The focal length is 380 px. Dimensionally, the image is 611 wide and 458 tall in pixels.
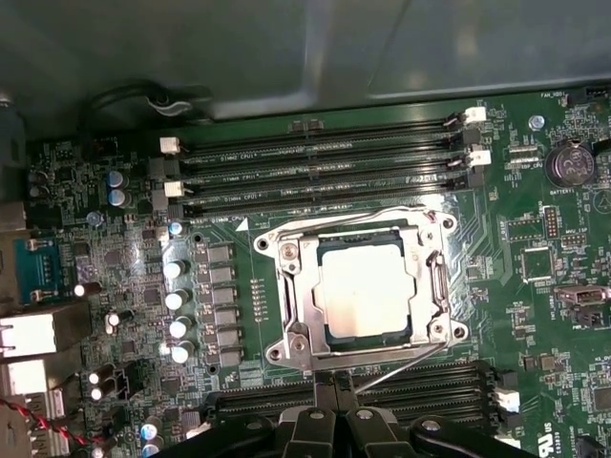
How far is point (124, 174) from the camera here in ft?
0.612

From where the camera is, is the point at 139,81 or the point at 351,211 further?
the point at 351,211

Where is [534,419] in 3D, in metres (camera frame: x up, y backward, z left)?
(-0.096, -0.194, -0.119)

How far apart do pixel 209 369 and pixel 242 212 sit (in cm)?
8.1

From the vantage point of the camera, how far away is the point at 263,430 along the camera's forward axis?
102mm

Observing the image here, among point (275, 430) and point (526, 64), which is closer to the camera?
point (275, 430)

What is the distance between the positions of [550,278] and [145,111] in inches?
8.50

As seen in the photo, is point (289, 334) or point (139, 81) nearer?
point (139, 81)

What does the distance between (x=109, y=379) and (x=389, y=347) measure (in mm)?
137

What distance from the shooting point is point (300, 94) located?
175 mm

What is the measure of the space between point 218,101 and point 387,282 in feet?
0.386

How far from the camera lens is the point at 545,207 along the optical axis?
0.637 ft

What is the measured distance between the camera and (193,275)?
0.618 feet

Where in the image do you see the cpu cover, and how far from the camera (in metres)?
[297, 286], 0.185 metres

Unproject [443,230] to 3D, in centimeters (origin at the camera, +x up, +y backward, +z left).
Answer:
(0.2, -19.2, -7.0)

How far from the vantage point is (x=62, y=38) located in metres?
0.112

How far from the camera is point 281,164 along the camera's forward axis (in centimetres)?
18.7

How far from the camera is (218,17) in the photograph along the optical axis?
11.1 cm
